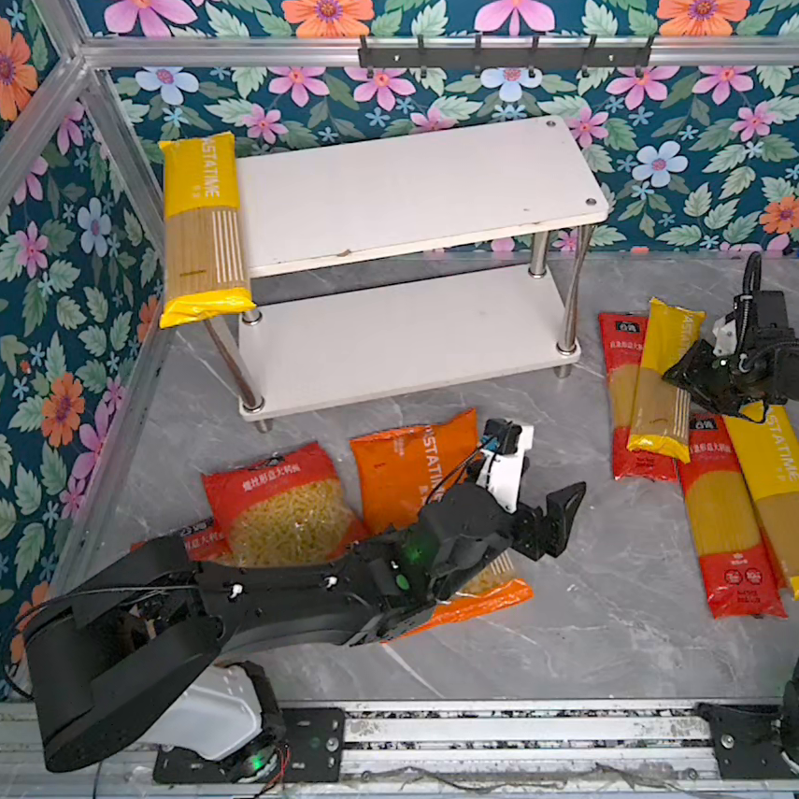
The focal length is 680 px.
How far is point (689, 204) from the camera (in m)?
1.186
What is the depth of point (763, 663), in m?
0.817
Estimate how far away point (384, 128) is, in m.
1.073
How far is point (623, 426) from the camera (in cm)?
96.5
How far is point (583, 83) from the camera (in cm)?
100.9
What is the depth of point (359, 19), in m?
0.929
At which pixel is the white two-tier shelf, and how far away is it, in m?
(454, 254), 1.267 m
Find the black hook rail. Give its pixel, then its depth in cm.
(421, 57), 93.3 cm
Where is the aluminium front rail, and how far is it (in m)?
(602, 742), 0.767 m
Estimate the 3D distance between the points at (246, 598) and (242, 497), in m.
0.415
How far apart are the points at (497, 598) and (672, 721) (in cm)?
23.5
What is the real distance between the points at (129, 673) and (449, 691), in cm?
46.8
